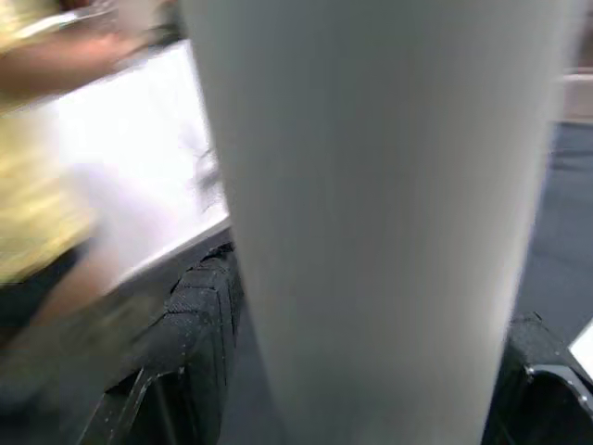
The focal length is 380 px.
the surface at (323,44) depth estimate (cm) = 4.3
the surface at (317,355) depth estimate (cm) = 5.8
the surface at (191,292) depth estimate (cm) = 7.3
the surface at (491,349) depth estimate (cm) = 6.0
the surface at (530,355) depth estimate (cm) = 6.1
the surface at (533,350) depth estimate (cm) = 6.1
